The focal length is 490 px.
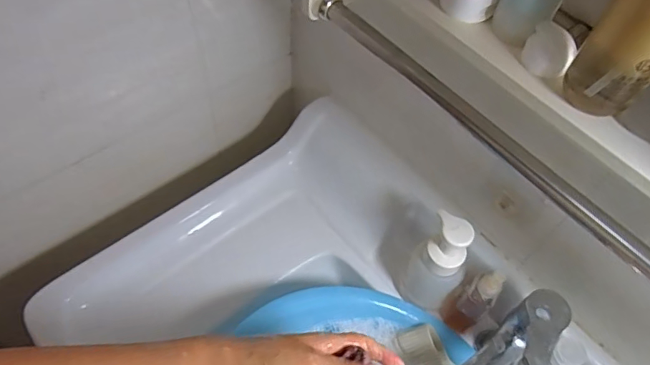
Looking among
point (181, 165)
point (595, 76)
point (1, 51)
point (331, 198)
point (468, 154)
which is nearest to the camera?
point (595, 76)

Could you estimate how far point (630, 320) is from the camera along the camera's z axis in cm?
51.9

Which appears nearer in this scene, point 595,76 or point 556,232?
point 595,76

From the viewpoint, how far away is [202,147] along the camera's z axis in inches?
30.50

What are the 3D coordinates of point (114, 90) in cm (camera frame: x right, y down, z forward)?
(-25.3, -11.0, 59.0)

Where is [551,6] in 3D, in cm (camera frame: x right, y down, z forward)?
(14.5, -11.3, 31.5)

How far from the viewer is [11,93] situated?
49.8 centimetres

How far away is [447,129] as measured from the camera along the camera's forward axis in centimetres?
60.2

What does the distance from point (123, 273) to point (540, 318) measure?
0.488 meters

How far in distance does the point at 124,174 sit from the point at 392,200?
383mm

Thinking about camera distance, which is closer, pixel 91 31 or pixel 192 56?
pixel 91 31

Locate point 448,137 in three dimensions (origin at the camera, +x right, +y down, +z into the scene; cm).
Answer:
(15.1, -5.6, 60.2)

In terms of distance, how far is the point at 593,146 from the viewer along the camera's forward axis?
1.021ft

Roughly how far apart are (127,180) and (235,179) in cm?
16.2

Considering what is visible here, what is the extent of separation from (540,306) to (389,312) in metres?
0.191

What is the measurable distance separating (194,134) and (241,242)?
0.189 meters

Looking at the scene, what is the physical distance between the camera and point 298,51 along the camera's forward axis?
2.469ft

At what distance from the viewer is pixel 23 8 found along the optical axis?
455mm

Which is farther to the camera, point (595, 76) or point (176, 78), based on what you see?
point (176, 78)

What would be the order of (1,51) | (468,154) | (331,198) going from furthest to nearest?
1. (331,198)
2. (468,154)
3. (1,51)

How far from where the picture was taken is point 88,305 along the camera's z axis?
59.6 centimetres

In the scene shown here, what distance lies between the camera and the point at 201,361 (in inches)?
15.20

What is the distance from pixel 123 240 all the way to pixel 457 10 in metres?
0.501
